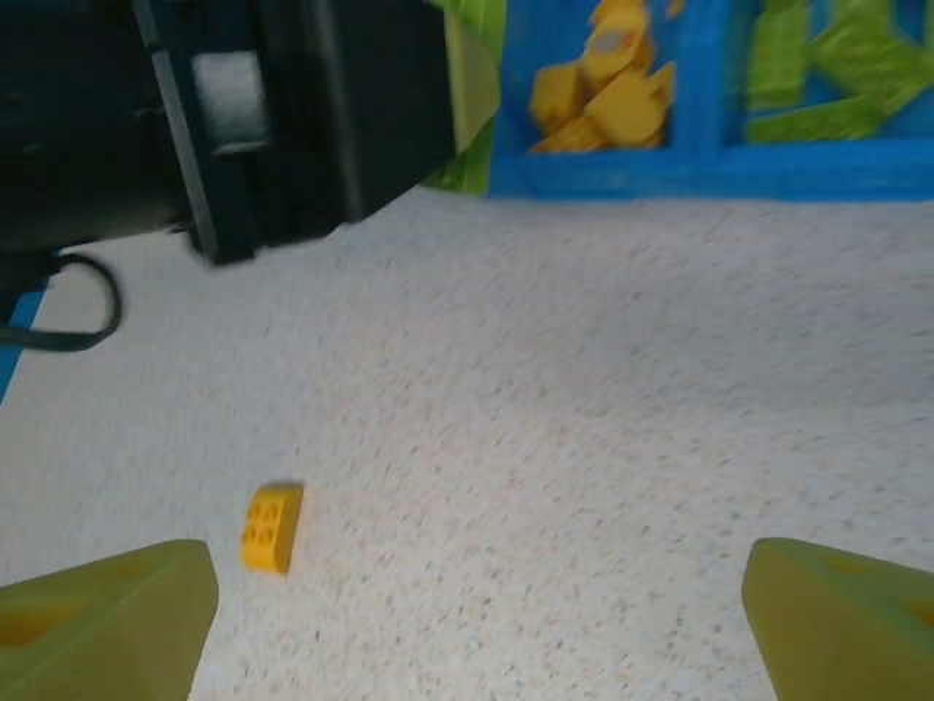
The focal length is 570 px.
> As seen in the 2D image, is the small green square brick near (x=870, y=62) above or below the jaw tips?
above
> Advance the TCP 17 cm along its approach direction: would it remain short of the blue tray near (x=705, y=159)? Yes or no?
yes
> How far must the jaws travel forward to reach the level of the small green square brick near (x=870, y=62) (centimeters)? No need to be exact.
31
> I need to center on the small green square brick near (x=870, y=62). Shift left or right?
right
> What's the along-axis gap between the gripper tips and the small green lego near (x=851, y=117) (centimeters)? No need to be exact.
29
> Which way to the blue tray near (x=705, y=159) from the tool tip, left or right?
right
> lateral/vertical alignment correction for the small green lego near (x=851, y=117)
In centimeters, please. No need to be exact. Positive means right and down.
(22, -5)
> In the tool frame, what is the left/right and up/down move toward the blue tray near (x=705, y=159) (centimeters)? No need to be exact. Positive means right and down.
(13, -3)
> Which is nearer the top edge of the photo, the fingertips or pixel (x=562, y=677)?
the fingertips
